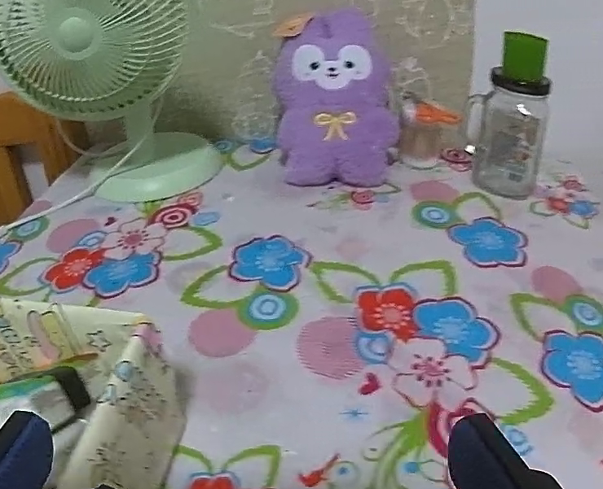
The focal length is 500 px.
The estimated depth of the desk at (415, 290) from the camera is 42.0 cm.
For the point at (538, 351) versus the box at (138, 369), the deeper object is the point at (538, 351).
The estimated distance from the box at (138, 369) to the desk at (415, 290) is 25.9 cm.
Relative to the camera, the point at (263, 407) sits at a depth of 32.0 cm.
